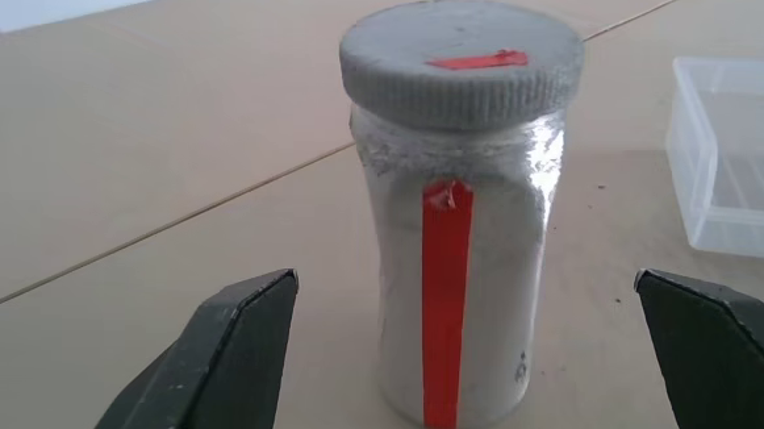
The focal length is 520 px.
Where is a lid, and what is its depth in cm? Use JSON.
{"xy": [455, 65], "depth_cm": 9.6}
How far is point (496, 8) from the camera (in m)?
0.119
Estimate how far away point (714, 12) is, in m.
0.454
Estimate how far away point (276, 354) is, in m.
0.090
